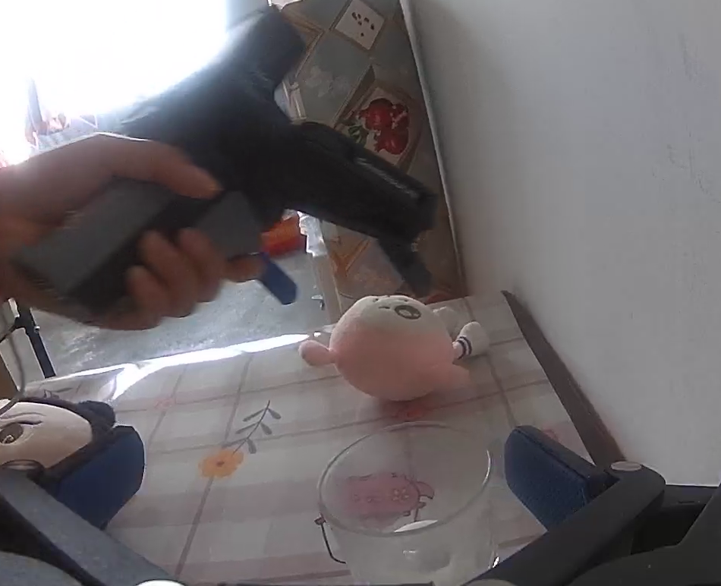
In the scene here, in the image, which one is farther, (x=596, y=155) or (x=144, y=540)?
(x=144, y=540)

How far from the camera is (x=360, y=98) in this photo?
69.8cm

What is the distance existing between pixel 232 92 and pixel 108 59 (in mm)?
3792

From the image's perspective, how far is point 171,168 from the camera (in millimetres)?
211

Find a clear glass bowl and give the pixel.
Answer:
[405, 486]

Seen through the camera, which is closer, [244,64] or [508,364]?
[244,64]

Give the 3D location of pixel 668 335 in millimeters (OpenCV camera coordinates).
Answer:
(131, 18, 216)

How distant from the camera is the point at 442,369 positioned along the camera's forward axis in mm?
375

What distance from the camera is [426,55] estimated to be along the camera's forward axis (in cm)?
70.7

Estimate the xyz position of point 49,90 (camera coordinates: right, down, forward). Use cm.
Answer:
(-210.4, -139.5, 327.7)

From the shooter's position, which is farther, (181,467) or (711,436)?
(181,467)

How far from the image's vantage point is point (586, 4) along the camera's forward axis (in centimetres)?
21.8

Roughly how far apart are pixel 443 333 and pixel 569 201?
131 mm

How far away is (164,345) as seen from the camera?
5.674 feet

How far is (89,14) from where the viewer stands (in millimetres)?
3140

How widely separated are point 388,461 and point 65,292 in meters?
0.161

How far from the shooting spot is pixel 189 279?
0.222m

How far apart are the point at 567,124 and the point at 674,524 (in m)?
0.251
